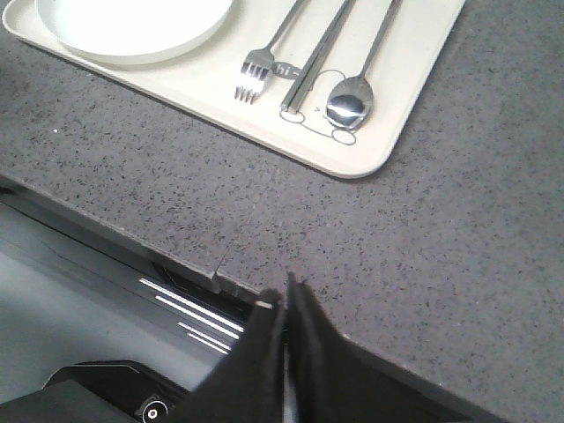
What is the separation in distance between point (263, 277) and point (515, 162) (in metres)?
0.217

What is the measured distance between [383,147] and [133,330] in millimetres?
908

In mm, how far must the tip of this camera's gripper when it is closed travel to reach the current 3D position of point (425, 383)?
196

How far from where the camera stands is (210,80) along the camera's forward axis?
1.242 ft

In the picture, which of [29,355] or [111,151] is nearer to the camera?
[111,151]

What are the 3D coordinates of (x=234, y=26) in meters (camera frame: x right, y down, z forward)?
(-0.042, -0.164, 0.411)

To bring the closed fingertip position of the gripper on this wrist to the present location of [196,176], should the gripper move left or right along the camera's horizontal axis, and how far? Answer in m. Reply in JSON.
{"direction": "left", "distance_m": 0.067}

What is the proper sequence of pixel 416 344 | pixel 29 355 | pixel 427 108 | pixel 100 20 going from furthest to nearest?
pixel 29 355 → pixel 100 20 → pixel 427 108 → pixel 416 344

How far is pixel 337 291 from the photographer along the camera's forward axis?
0.957ft

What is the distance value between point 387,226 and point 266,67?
16.8 cm

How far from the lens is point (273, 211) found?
0.320 meters

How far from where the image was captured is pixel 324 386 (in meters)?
0.070

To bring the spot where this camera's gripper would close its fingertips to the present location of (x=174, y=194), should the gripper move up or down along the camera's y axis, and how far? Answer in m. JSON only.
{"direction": "up", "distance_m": 0.037}

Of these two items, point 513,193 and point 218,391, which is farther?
point 513,193

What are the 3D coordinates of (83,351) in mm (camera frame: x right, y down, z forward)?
(-463, 354, 1034)

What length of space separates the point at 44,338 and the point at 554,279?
3.579 feet

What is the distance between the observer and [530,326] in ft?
0.923

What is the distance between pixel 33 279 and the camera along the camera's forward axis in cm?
110.7

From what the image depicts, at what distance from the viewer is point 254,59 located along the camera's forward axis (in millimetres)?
371

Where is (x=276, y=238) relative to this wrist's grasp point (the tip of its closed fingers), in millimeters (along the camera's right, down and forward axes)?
(-5, -5, 193)

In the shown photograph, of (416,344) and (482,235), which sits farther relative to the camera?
(482,235)

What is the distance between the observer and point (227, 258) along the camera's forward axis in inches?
11.90

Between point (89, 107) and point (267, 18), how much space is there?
183 mm

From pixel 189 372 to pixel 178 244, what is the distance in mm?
808

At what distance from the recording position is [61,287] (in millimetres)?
1097

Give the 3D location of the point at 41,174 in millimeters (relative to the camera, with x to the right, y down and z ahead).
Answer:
(-180, -20, 332)

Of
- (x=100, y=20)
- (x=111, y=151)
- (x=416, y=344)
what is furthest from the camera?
(x=100, y=20)
